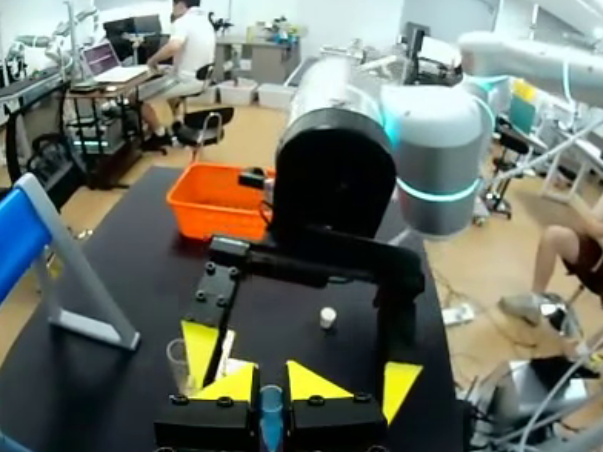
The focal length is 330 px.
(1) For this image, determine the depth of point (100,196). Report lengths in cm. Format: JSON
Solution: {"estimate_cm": 193.7}
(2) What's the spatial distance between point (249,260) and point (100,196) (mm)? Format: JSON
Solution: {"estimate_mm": 2212}
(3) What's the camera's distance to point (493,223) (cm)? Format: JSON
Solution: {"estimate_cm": 229.4}
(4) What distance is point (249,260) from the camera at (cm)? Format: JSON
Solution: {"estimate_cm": 19.2}
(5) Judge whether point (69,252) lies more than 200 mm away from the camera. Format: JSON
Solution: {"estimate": true}
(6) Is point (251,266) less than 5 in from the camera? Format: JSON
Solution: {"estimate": false}
